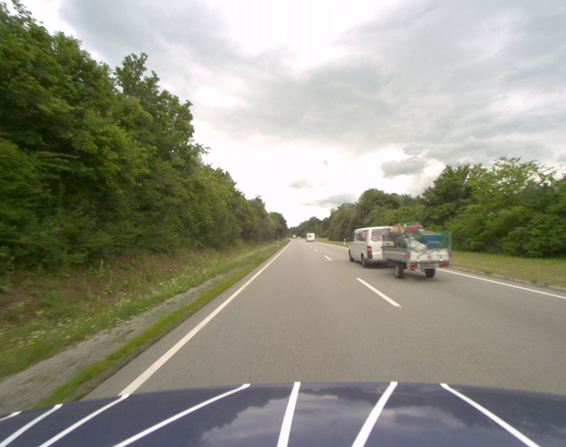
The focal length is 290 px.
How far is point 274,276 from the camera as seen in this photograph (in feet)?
39.5

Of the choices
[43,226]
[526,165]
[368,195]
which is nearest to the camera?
[43,226]

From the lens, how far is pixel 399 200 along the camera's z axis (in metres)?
71.4

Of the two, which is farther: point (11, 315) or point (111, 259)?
point (111, 259)

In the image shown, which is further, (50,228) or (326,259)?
(326,259)

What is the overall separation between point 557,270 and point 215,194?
74.3ft

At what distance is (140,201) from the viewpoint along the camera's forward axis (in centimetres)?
1507

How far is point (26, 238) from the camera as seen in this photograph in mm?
7759

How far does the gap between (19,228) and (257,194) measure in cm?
6289

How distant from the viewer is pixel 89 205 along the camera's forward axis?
1002 cm

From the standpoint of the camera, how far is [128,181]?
10.2 m

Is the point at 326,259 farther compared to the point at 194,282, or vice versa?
the point at 326,259

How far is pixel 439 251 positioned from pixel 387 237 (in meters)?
4.06

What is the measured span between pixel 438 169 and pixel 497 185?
14.7 m

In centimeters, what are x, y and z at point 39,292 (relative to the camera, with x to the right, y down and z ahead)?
(-614, 176, 749)

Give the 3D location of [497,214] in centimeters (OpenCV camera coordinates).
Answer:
(1952, -80, 2496)

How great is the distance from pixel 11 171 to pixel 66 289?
3314 mm

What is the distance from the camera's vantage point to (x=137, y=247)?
42.1ft

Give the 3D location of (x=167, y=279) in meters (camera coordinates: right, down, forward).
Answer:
(-4.82, 2.38, 12.14)

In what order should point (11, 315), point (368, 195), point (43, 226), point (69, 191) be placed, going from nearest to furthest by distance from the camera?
point (11, 315), point (43, 226), point (69, 191), point (368, 195)

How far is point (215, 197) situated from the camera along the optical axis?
2596cm

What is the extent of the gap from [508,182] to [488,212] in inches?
131

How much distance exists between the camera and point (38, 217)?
342 inches
